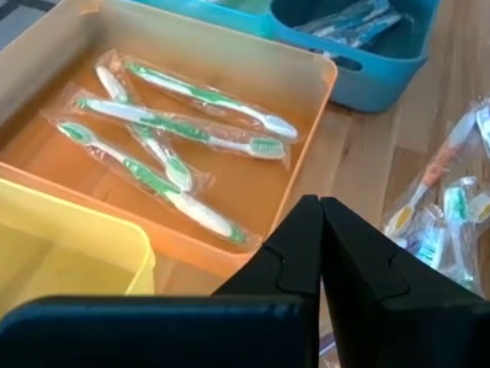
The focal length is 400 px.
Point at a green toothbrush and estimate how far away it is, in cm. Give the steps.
Position in the image: (264, 148)
Opposite edges: (78, 104), (284, 152)
Span in pixels = √((284 - 78)² + (152 - 104)²) = 212 px
Physical span ≈ 18.7 cm
Depth = focal length · physical span / span in pixels = 400 · 18.7 / 212 = 35.3 cm
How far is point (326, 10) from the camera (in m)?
0.464
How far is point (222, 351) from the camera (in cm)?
3.5
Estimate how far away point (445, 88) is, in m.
0.413
